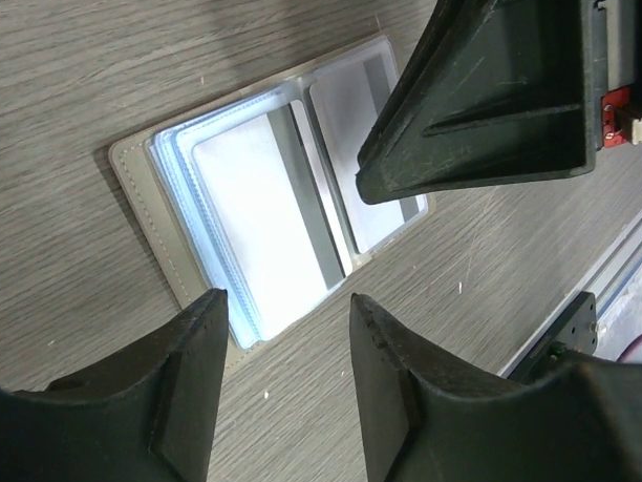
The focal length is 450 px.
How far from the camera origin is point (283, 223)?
0.628ft

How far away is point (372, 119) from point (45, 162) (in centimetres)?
14.3

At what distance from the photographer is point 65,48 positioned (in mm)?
142

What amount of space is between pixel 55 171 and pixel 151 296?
0.184ft

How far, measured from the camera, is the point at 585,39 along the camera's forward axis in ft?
0.43

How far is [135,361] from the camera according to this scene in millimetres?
85

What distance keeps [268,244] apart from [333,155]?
0.05 metres

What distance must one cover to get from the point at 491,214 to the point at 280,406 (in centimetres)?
20.0

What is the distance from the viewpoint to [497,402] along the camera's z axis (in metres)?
0.04

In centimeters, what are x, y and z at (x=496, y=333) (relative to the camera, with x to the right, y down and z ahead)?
(13.3, 7.0, 35.0)

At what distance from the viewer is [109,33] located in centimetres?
15.0

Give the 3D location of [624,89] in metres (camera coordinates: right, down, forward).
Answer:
(0.093, -0.046, 0.144)

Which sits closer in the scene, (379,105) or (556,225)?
(379,105)

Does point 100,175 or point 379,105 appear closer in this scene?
point 100,175

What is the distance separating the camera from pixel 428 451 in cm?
6.3

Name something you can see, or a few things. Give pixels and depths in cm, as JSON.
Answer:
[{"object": "holder", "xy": [149, 218], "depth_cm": 16.0}]

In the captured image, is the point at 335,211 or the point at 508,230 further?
the point at 508,230

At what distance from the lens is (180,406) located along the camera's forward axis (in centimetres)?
8.5
